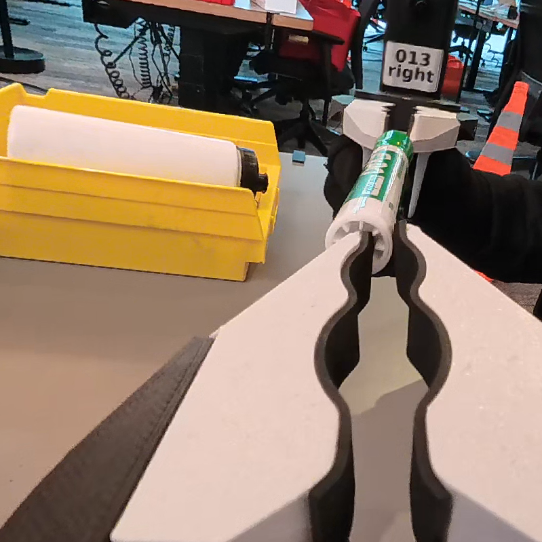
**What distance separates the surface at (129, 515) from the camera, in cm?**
7.1 cm.

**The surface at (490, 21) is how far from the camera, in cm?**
416.6 cm.

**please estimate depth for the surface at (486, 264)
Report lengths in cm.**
43.8 cm.

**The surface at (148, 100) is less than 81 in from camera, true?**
No.

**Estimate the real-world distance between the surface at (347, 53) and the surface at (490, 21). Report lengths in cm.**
240.1 cm.

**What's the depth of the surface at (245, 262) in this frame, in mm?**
537 mm.

